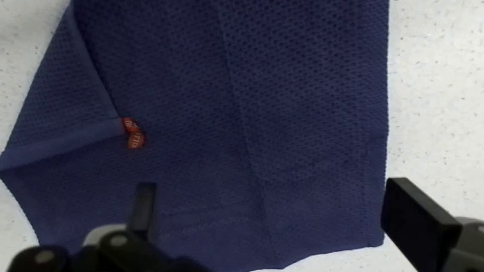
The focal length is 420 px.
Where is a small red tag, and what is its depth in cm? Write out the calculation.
Location: (135, 139)
Opposite edges: (130, 117), (138, 148)
Size in pixels = sqrt((138 - 130)**2 + (148 - 117)**2) = 32 px
Actual size ~ 2.9 cm
Distance from the camera = focal length * actual size / size in pixels = 420 * 2.9 / 32 = 38.1 cm
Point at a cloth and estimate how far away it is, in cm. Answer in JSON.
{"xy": [291, 92], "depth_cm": 34.6}
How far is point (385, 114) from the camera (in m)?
0.355
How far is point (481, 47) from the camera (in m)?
0.331
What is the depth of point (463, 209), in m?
0.422
